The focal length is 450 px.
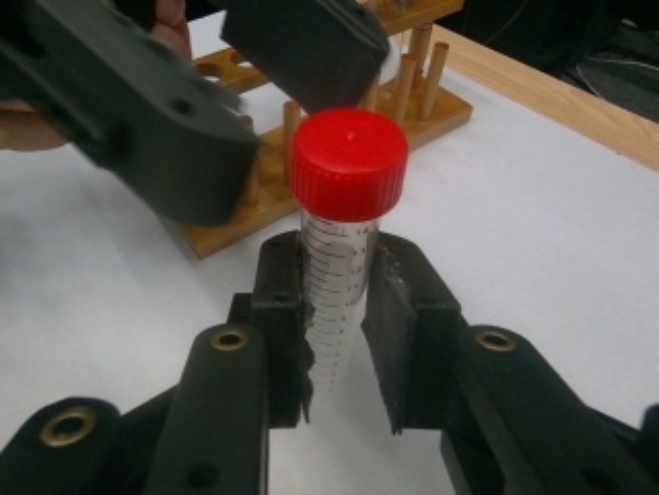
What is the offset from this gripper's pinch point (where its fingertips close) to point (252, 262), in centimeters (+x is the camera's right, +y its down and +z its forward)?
(-4.6, 0.3, 15.3)

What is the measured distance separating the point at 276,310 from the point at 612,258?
0.900 ft

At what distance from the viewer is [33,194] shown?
29.5cm

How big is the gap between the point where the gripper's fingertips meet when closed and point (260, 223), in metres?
0.173

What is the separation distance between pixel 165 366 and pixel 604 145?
0.378 m

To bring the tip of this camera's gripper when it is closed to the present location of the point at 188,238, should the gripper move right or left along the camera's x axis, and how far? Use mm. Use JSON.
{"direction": "left", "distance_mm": 84}

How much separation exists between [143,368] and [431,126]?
0.253m

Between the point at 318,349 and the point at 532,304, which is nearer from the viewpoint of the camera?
the point at 318,349

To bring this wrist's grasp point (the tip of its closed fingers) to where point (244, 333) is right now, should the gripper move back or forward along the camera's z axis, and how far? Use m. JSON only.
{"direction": "back", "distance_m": 0.044}

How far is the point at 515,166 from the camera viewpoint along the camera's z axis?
33.2 cm

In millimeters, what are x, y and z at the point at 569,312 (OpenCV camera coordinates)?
(129, 35, 253)

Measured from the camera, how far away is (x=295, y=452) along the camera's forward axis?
0.650 ft

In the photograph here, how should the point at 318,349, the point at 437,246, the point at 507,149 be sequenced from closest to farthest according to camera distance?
the point at 318,349 → the point at 437,246 → the point at 507,149

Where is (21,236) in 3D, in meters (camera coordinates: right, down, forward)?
(-0.197, -0.007, 0.270)

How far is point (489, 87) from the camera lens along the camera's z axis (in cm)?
44.0

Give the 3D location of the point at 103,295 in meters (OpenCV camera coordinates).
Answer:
(-0.129, 0.028, 0.245)

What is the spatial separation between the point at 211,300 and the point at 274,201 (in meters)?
0.074

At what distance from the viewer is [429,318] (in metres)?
0.073

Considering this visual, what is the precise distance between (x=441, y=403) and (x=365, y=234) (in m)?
0.033

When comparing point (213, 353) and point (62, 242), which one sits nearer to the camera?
point (213, 353)

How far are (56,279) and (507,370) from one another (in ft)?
0.863

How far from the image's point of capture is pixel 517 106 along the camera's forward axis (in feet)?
1.256

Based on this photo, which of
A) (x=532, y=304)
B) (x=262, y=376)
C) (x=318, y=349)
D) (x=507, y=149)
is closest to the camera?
(x=262, y=376)

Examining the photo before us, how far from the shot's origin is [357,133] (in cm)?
6.7

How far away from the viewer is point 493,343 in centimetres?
7.2

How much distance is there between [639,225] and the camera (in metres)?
0.298

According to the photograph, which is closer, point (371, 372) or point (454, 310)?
point (454, 310)
